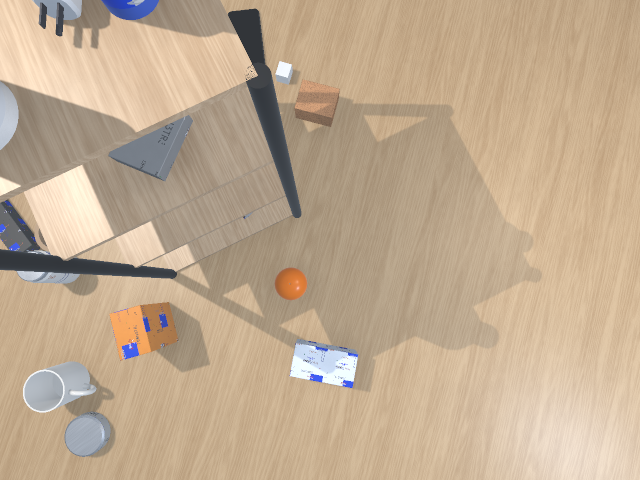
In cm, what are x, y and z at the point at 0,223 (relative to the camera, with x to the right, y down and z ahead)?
(-70.1, -3.6, 99.4)

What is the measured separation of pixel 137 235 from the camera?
31.37 inches

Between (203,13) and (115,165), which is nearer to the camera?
(203,13)

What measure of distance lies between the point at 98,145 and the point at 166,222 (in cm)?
45.9

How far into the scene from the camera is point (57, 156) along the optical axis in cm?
35.2

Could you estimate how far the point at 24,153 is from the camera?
35.2cm

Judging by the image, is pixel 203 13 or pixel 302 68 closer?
pixel 203 13

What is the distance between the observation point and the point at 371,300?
1021mm

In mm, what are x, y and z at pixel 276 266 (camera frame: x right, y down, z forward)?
(-99, 60, 1027)

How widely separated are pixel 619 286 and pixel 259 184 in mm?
842

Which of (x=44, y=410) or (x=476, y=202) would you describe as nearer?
(x=44, y=410)

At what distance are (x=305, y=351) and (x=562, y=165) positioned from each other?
0.729 meters

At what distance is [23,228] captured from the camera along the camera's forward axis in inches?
39.66

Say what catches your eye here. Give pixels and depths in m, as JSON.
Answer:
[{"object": "mug", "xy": [50, 386], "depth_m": 0.985}, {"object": "can", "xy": [87, 434], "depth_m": 0.954}]

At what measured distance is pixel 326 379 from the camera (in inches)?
36.59

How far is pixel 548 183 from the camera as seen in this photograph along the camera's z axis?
1050 mm

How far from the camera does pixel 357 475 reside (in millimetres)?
982

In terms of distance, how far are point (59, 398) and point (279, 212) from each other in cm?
62.5
